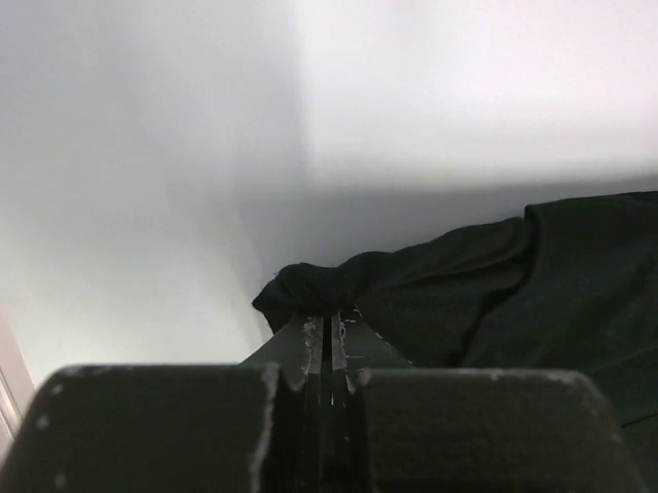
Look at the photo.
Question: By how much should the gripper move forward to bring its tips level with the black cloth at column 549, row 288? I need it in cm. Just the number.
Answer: 1.9

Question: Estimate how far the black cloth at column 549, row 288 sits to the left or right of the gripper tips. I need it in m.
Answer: right: 0.100

